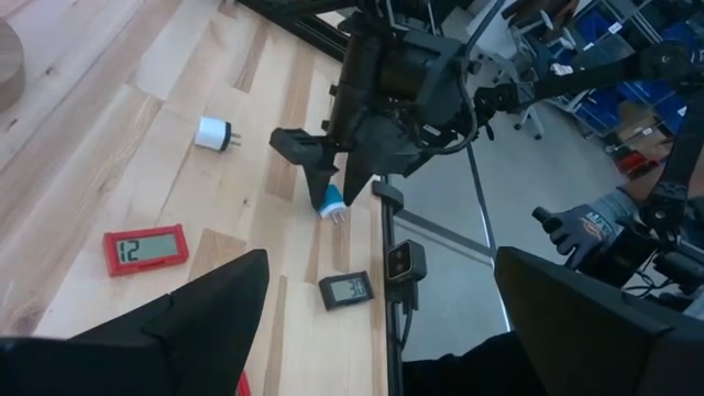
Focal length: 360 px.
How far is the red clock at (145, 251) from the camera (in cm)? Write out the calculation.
True size ≈ 3.5 cm
Opposite edges: (143, 230), (148, 269)
Size in pixels = sqrt((148 - 143)^2 + (269 - 230)^2) = 39 px
Depth = focal length * true size / size in pixels = 360 * 3.5 / 39 = 32.3 cm
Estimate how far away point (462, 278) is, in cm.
195.3
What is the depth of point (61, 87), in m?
0.362
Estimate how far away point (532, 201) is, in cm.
305.3
